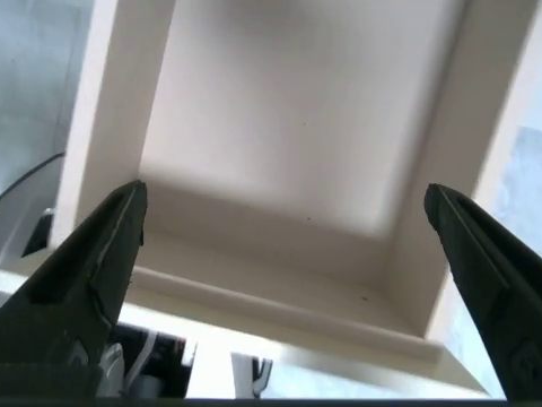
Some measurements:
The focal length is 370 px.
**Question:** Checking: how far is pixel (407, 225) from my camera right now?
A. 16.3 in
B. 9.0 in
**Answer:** A

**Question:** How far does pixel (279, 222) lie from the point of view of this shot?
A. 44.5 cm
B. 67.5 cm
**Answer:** A

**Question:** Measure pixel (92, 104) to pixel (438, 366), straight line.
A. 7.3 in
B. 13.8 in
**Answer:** B

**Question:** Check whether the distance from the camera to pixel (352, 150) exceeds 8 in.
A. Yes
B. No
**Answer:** A

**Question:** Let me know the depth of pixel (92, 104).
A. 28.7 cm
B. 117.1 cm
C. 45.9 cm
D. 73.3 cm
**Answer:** A

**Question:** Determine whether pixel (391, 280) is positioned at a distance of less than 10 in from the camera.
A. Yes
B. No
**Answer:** B

